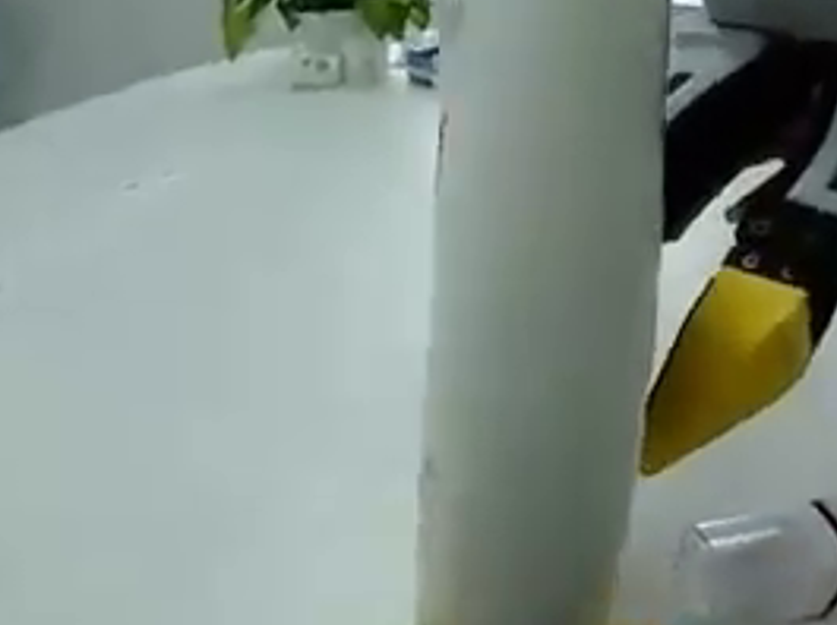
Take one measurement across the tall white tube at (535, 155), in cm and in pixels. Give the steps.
Actual span ~ 2.4 cm
Edge pixels: (445, 151), (659, 162)
Span in the image = sqrt((659 - 445)**2 + (162 - 151)**2) = 214 px
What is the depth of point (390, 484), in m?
0.22
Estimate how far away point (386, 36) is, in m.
1.02
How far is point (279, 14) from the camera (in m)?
1.03
